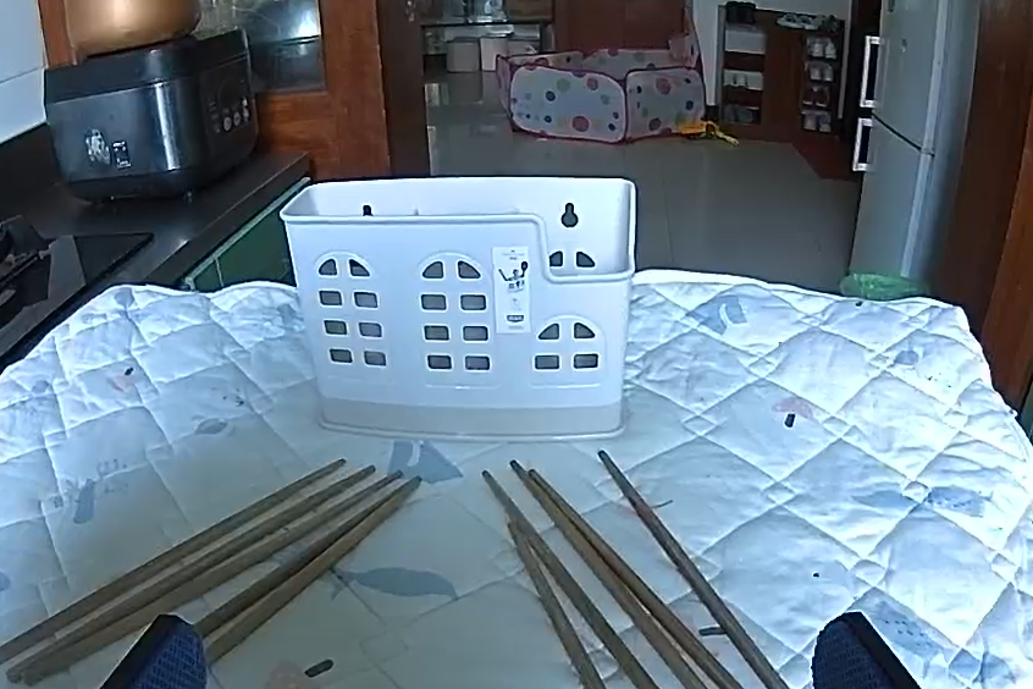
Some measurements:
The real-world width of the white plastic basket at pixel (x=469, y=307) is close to 18.8 cm.
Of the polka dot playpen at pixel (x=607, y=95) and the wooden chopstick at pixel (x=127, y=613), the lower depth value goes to the wooden chopstick.
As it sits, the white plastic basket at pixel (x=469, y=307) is 13.8 cm tall.
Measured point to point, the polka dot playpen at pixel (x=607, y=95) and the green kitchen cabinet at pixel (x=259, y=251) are 324.3 cm apart.
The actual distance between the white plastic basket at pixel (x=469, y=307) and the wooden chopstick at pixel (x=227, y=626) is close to 21.1 cm.
